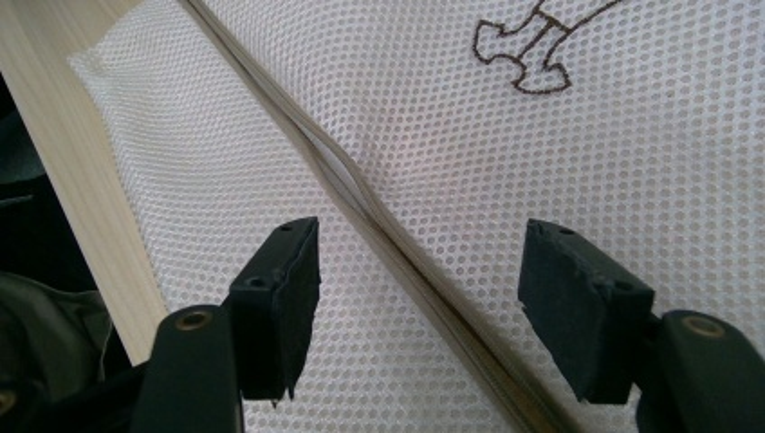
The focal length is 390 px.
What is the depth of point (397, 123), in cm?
16.0
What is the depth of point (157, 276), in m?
0.172
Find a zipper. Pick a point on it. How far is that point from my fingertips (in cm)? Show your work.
Where the fingertips would meet: pixel (413, 239), depth ≈ 11.2 cm
Zipper: pixel (522, 399), depth ≈ 12.0 cm
Ahead = object depth − fingertip depth = 12.0 − 11.2 = 0.8 cm
Right of the fingertips ≈ 3.4 cm
Down from the fingertips ≈ 5.0 cm
Straight-line distance = √(ahead² + right² + down²) = √(0.8² + 3.4² + 5.0²) = 6.1 cm
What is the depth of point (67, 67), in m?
0.242
